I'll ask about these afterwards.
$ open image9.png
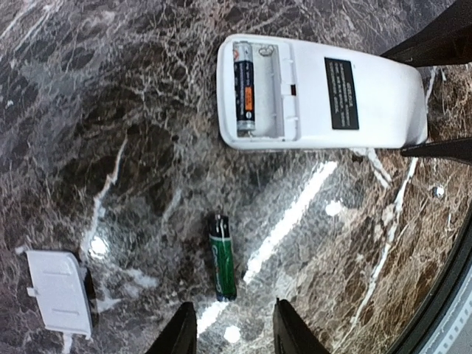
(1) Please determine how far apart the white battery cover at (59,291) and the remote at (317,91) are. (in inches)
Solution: 6.5 inches
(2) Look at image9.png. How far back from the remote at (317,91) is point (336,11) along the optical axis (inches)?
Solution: 0.9 inches
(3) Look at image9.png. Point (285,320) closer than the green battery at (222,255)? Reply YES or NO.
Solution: YES
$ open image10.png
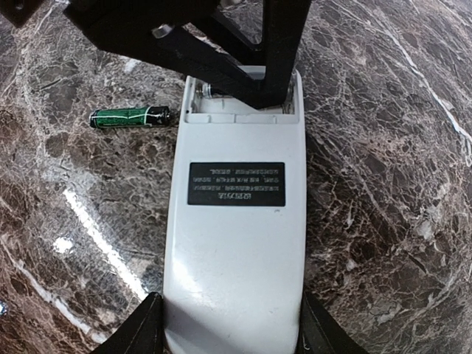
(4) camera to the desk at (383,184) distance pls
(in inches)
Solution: 4.5 inches
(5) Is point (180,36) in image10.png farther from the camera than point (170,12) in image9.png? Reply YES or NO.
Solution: NO
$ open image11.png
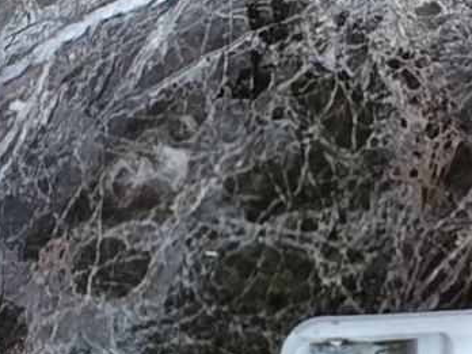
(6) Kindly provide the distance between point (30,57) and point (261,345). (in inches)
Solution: 3.8 inches
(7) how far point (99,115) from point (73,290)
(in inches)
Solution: 1.7 inches
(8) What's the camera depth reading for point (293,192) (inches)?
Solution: 4.2 inches
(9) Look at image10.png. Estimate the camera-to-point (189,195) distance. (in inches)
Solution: 3.8 inches
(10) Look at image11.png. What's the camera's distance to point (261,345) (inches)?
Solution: 4.0 inches
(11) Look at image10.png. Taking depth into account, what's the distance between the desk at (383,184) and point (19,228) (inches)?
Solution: 8.0 inches
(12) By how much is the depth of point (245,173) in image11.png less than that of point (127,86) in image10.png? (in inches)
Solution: 0.8 inches
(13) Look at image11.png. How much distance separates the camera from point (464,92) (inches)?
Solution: 4.3 inches
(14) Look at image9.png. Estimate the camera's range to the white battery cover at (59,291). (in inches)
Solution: 4.1 inches
